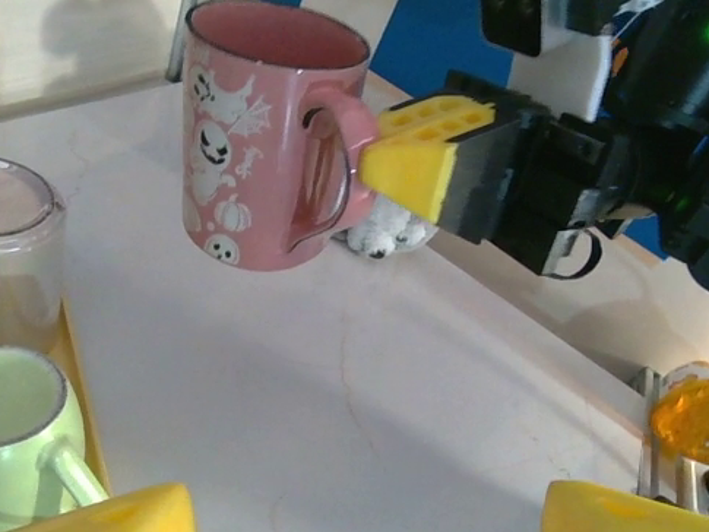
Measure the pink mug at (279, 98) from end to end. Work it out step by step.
Real size ≈ 13.2 cm
Edges: (279, 5), (279, 268)
Apparent size = 268 - 5 = 263 px
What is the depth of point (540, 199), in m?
0.259
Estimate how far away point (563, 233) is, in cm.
25.4
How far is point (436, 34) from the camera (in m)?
0.648
